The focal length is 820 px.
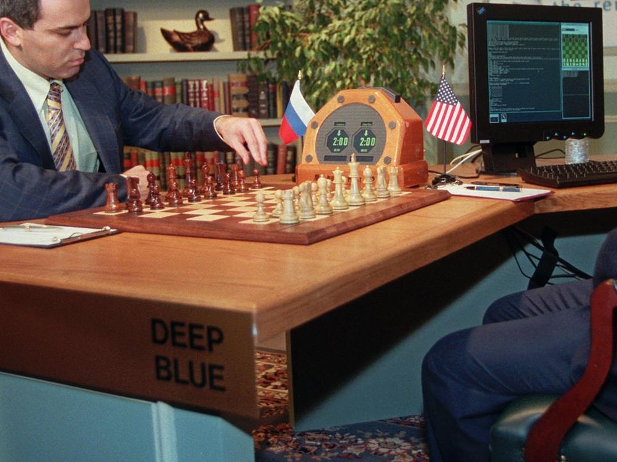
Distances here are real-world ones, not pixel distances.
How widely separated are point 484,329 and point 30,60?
4.79 feet

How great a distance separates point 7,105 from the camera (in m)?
2.21

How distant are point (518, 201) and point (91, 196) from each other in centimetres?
101

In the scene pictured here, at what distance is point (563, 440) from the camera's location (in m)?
1.30

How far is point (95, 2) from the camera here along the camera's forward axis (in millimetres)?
5123

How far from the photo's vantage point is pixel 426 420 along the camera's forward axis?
1.58 meters

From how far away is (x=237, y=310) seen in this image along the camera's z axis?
1081 millimetres

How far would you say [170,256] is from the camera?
4.69 feet

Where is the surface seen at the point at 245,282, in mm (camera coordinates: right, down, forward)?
(-90, 75, 1201)

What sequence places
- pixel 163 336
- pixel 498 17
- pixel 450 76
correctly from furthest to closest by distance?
1. pixel 450 76
2. pixel 498 17
3. pixel 163 336

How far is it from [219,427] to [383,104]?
3.76 ft

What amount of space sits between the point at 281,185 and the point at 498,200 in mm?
631

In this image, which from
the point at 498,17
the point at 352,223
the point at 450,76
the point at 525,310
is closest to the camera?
the point at 352,223

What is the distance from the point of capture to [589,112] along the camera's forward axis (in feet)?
8.31

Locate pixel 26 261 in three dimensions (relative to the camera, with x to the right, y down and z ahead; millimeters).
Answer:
(-478, 52, 1442)

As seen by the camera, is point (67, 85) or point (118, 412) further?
point (67, 85)

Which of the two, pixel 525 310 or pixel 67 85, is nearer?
pixel 525 310

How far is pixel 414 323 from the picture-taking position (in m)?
2.59

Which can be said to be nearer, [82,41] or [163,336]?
[163,336]

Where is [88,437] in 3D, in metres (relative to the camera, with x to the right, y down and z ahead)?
(-0.36, 0.34, 1.41)

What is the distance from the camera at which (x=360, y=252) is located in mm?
1370

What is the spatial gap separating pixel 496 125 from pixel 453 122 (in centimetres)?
13

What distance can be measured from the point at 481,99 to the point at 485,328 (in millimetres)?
936
